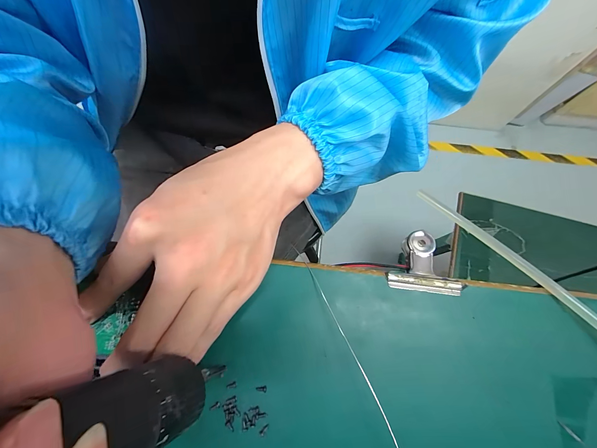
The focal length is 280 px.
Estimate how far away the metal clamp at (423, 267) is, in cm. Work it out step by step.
Edge pixels: (388, 284), (463, 284)
True size ≈ 5.6 cm
Size in the image = 463 - 388 = 75 px
Distance = focal length * true size / size in the image = 280 * 5.6 / 75 = 20.9 cm
